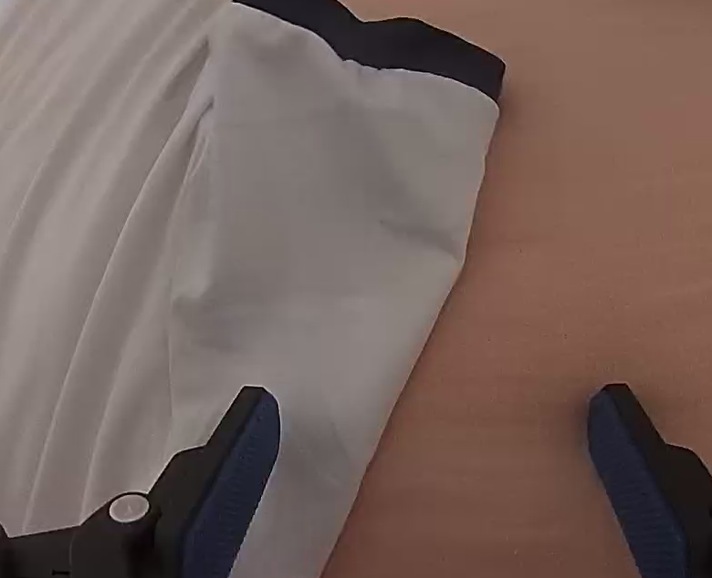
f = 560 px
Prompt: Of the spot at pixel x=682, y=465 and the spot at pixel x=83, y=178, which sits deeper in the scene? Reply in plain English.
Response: Between the spot at pixel x=682, y=465 and the spot at pixel x=83, y=178, the object deeper in the scene is the spot at pixel x=83, y=178.

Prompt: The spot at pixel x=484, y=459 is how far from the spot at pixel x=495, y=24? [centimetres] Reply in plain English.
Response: As the crow flies, the spot at pixel x=495, y=24 to the spot at pixel x=484, y=459 is 13.3 cm.

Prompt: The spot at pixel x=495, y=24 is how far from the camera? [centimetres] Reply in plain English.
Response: Looking through the camera, the spot at pixel x=495, y=24 is about 16.4 cm away.

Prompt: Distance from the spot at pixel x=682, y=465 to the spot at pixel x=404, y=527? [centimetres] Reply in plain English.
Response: The spot at pixel x=404, y=527 and the spot at pixel x=682, y=465 sit about 6.5 cm from each other.

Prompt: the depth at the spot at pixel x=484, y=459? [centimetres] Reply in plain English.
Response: The spot at pixel x=484, y=459 lies at roughly 11.9 cm from the camera.

